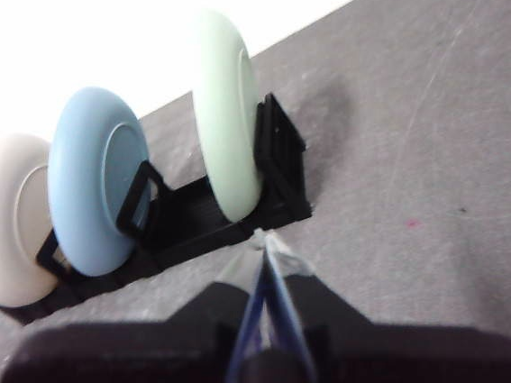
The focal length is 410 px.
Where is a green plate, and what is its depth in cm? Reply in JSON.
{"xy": [229, 113], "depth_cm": 30.3}
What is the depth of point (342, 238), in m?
0.340
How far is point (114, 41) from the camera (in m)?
0.777
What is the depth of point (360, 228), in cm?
33.7
